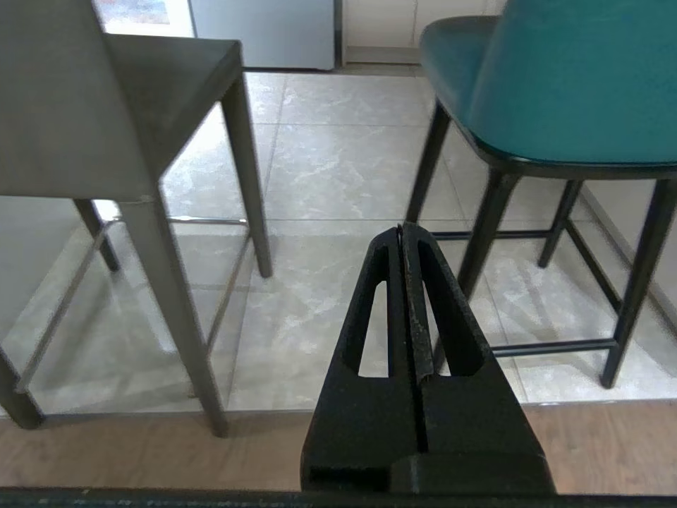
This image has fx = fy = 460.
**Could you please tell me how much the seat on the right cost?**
I'm sorry, but its price can't be told from the photo.

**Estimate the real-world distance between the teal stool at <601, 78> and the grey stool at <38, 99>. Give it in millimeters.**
559

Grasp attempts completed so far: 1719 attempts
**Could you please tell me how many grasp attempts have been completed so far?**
1719 attempts

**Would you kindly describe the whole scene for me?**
The view looks past a black gripper towards two tall seats, a grey one on the left and a teal one with dark legs on the right. They stand on a floor of shiny, pale tiles, with a strip of wood-look flooring in the foreground. Pale cabinet fronts and a grey panel can be seen at the back.

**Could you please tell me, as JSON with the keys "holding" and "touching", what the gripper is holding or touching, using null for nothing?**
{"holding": null, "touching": null}

